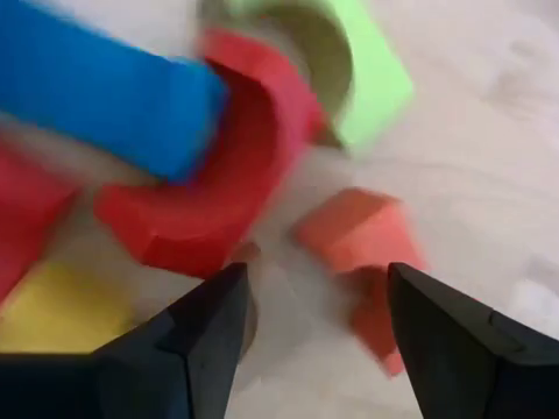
Query: Order the blue bar at (59,75) and the small red block at (367,238) by distance to the camera: which is closest? Return JSON.
Result: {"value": "blue bar"}
Query: What's the z-distance of the red arch at (223,175) from the camera in cm? Return JSON.
Result: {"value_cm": 10.1}
Query: Looking at this photo, is the spot at pixel (515,130) or the spot at pixel (90,52) farther from where the picture was taken? Return JSON.
Result: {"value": "spot at pixel (515,130)"}
Query: Checking: how far is the spot at pixel (531,137) from my camera right now in cm? Return JSON.
Result: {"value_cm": 16.4}
Query: how about the spot at pixel (120,327), is it farther than 6.9 cm from the camera
Return JSON.
Result: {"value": true}
Query: whether the spot at pixel (238,192) is farther from the viewer than the spot at pixel (467,180)
Return JSON.
Result: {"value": false}
Query: Please report the distance between the lens and the spot at pixel (553,19). [cm] Return JSON.
Result: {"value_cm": 15.3}
Query: How far off is the spot at pixel (120,327) from the red arch at (223,175) in cm? Return JSON.
Result: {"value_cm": 5.5}
